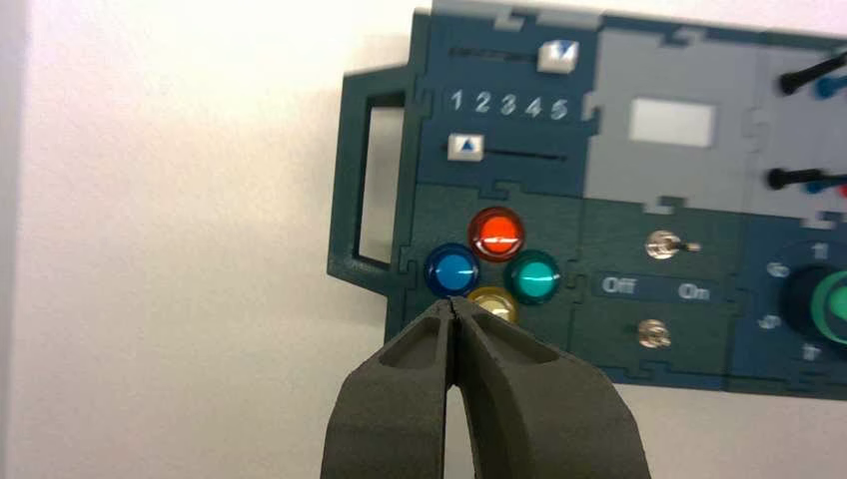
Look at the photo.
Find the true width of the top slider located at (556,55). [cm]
2.1
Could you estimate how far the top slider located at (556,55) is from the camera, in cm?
23.7
